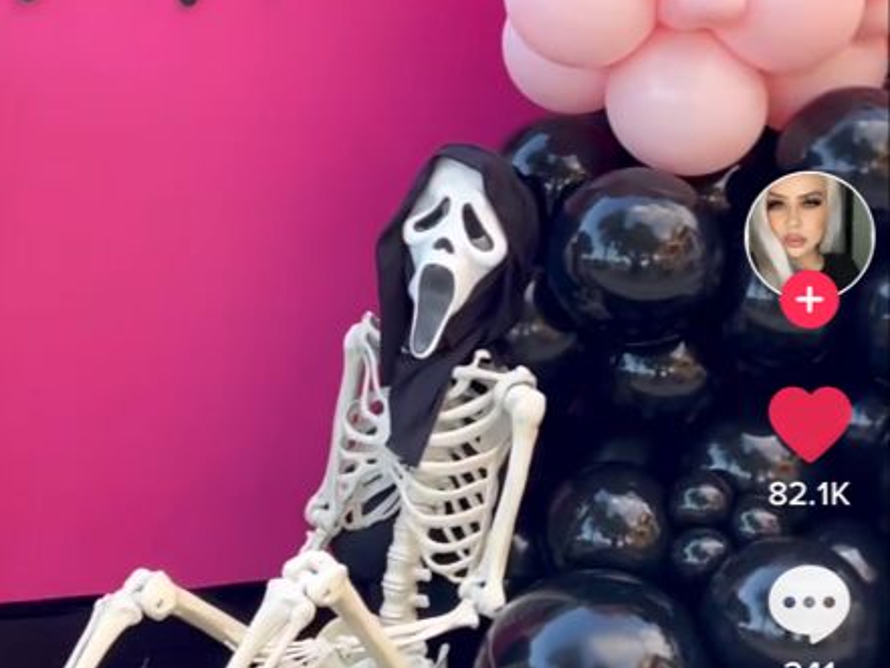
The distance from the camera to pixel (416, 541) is 4.647 metres.
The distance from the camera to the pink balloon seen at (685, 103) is 4.150 metres.
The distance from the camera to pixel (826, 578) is 3.887 metres.
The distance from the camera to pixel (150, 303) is 4.629 metres.
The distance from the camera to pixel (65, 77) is 4.695 metres.
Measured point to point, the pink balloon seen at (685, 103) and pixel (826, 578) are 0.799 metres apart.
